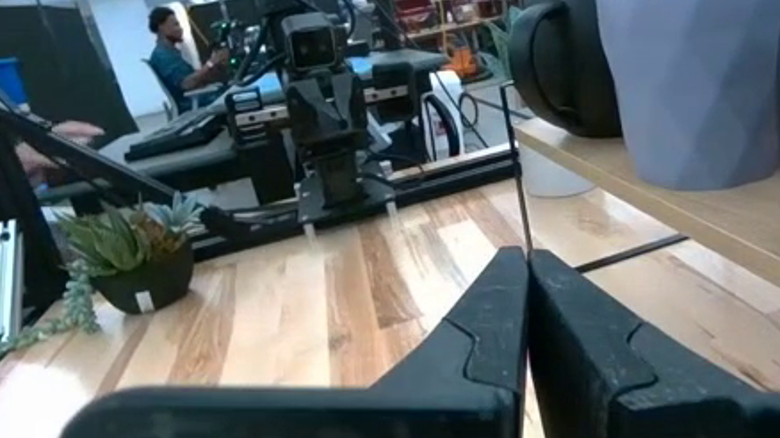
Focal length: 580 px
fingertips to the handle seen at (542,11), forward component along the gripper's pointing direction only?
25.7 cm
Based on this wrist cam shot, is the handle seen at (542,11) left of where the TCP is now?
no
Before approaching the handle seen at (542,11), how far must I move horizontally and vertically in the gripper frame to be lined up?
right: 3.2 cm / up: 2.7 cm
